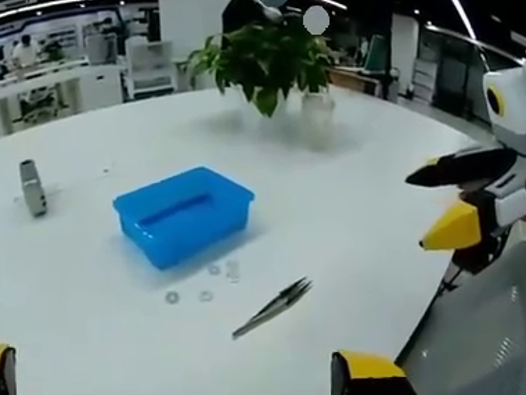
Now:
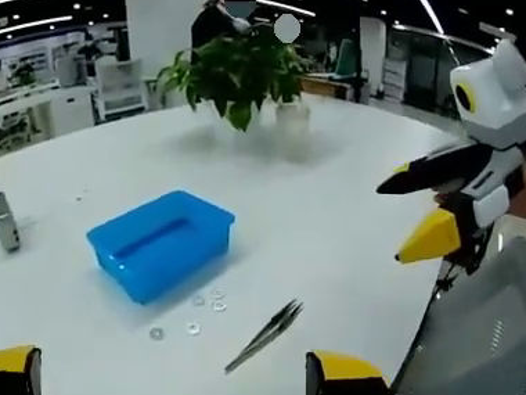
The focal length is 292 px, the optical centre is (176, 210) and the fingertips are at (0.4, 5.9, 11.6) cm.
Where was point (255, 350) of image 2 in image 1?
[263, 320]
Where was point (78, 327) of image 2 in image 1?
[98, 289]
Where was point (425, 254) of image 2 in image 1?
[447, 244]
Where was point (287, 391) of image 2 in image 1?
[290, 363]
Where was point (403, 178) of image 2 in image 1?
[431, 171]
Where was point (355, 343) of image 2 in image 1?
[361, 327]
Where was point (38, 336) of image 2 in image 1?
[58, 296]
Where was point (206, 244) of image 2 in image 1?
[226, 219]
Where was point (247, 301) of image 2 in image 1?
[260, 274]
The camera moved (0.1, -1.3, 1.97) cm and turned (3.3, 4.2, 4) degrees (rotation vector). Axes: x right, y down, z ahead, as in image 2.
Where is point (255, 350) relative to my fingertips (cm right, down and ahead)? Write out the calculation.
Same point in image 1: (263, 320)
Lens distortion: too large to triangulate
Depth by eye ≈ 26.3 cm
Right of the camera ≈ 8.0 cm
Down from the camera ≈ 14.1 cm
From the fingertips = (right, down, depth) − fingertips = (8.0, 14.1, 26.3) − (0.4, 5.9, 11.6) = (7.6, 8.2, 14.7) cm
Would closing now pinch that exact spot? no
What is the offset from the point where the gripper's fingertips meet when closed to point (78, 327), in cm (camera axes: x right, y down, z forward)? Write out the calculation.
Same point in image 1: (98, 289)
Lens distortion: too large to triangulate
Depth by eye ≈ 30.1 cm
Right of the camera ≈ -11.2 cm
Down from the camera ≈ 13.4 cm
From the fingertips = (right, down, depth) − fingertips = (-11.2, 13.4, 30.1) − (0.4, 5.9, 11.6) = (-11.6, 7.5, 18.5) cm
Would closing now pinch that exact spot? no
